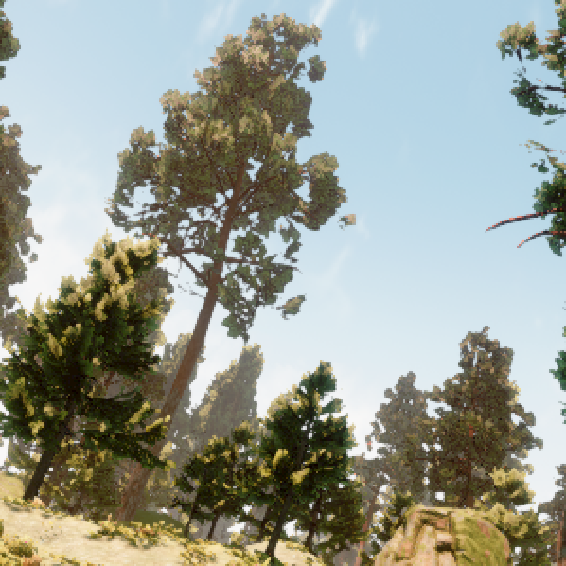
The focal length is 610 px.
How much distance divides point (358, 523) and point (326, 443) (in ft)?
59.9

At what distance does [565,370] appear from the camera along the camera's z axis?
631 inches

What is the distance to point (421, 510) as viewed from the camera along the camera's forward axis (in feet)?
80.5

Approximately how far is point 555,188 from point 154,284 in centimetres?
5396

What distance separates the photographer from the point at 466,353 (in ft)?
188

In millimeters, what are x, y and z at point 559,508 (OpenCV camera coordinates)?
(29921, 24709, 64126)

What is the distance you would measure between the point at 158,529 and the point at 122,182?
47.5m

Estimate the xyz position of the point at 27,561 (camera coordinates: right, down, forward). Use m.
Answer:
(-5.04, 5.49, 11.07)

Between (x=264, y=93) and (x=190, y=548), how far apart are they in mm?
55973

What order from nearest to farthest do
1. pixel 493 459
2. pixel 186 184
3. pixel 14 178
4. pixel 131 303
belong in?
pixel 131 303, pixel 493 459, pixel 186 184, pixel 14 178

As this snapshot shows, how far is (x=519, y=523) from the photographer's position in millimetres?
36945

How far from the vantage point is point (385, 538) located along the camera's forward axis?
1171 inches

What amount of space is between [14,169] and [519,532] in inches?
2472

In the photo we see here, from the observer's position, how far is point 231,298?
49885 millimetres

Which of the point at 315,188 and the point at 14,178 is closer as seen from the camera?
the point at 315,188

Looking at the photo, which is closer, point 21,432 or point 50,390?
point 21,432

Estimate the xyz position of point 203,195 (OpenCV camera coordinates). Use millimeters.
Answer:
(-7691, -7847, 59108)

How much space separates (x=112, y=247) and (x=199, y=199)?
38.3m

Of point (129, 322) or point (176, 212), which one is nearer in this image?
point (129, 322)

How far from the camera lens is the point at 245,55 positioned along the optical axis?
62.5 metres

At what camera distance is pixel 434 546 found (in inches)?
903

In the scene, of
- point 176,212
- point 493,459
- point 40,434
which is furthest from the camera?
point 176,212

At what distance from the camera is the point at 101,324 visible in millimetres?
18592
